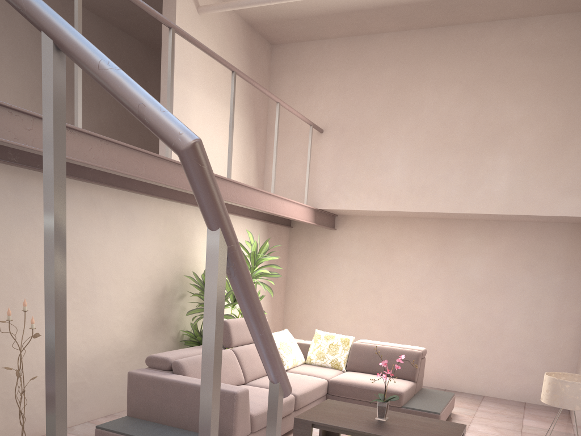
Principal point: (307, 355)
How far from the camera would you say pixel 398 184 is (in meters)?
6.21

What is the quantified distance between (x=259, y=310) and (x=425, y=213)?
18.3 feet

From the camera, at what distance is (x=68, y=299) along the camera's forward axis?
4.18m

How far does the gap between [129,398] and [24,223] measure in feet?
4.86

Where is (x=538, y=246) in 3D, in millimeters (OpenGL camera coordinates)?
(2820, 1329, -6285)

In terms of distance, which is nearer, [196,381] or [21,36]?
[196,381]

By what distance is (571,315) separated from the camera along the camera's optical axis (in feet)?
20.4

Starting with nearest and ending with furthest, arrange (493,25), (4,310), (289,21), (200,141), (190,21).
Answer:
(200,141) < (4,310) < (190,21) < (493,25) < (289,21)

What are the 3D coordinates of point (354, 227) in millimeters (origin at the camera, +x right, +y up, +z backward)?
(649, 1792, -7197)

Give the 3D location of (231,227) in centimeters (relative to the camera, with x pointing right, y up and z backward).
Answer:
(-15, 26, -103)

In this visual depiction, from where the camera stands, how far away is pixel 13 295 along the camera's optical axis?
147 inches

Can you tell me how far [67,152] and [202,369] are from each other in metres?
2.77

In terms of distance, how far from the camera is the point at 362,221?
281 inches

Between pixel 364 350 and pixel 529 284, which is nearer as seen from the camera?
pixel 364 350

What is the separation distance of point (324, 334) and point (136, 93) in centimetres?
504

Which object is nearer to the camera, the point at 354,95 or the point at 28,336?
the point at 28,336

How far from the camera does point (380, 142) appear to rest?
6.23 metres

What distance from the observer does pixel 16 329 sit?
379 centimetres

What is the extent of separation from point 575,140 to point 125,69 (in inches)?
218

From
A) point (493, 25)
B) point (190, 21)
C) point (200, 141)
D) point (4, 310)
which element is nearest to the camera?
point (200, 141)

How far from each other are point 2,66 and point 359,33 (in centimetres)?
393

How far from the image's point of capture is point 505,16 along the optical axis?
545 cm

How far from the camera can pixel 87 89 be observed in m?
6.20
